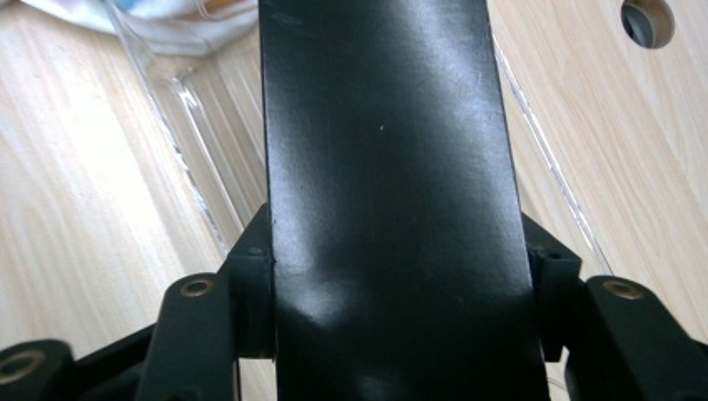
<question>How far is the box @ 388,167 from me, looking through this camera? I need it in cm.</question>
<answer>7.7 centimeters.</answer>
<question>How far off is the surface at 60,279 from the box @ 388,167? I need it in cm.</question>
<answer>It comes to 21.7 centimeters.</answer>
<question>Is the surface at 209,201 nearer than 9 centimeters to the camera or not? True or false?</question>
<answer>False.</answer>
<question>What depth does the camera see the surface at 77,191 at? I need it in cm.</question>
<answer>The depth is 20.7 centimeters.</answer>
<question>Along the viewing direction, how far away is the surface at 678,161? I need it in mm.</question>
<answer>274 millimeters or so.</answer>
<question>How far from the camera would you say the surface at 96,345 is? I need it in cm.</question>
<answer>Close to 20.0 centimeters.</answer>
